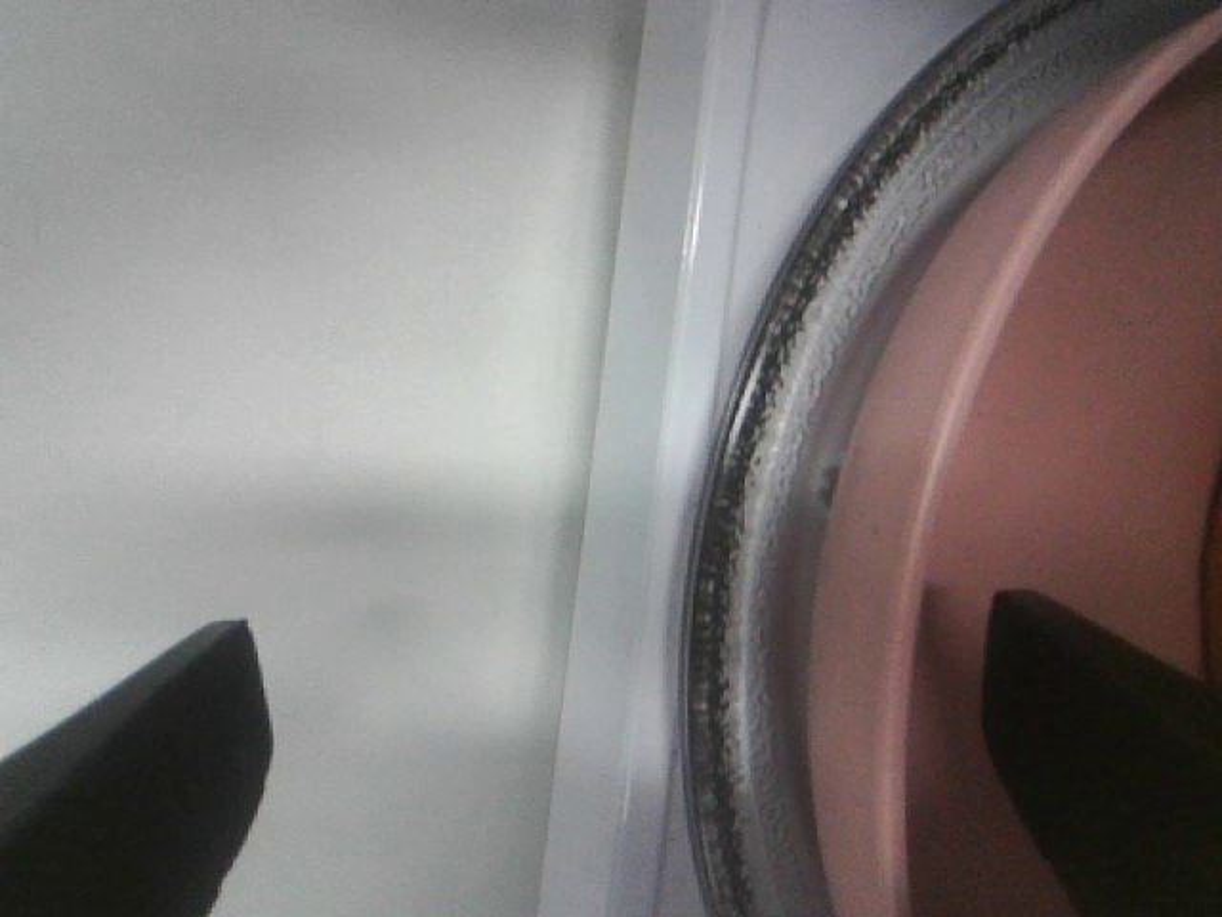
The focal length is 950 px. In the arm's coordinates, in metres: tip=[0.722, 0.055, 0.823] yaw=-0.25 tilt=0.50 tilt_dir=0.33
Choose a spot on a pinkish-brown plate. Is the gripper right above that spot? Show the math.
Pinkish-brown plate: pixel (1070, 383)
Spot straight below the gripper: (461, 563)
Gap right in the picture ≈ 0.079 m
Gap up in the picture ≈ 0.035 m
Picture right, in the arm's axes = (cos(yaw), sin(yaw)) = (cos(-0.25), sin(-0.25)) = (0.969, -0.247)
Picture up, in the arm's axes = (-sin(yaw), cos(yaw)) = (0.247, 0.969)
Move = gap right × picture right + gap up × picture up = 0.079 × (0.969, -0.247) + 0.035 × (0.247, 0.969) = (0.085, 0.014) m
New position = tip + move = (0.722, 0.055) + (0.085, 0.014) = (0.807, 0.069) m
Length of the move = √(0.085² + 0.014²) = 0.086 m
Lined up (within 0.02 m)? 0.086 ≥ 0.02, so no
